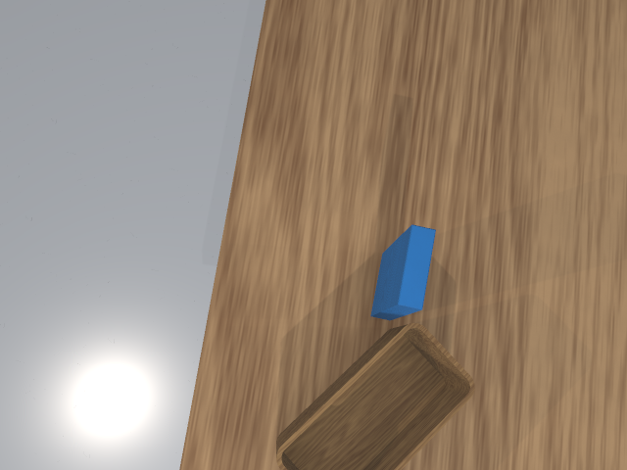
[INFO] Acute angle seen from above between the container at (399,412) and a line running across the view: 43 degrees
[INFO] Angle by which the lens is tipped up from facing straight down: 12 degrees
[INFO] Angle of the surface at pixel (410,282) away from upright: 90 degrees
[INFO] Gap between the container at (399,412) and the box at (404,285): 0.008 m
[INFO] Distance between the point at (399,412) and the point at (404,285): 0.171 m
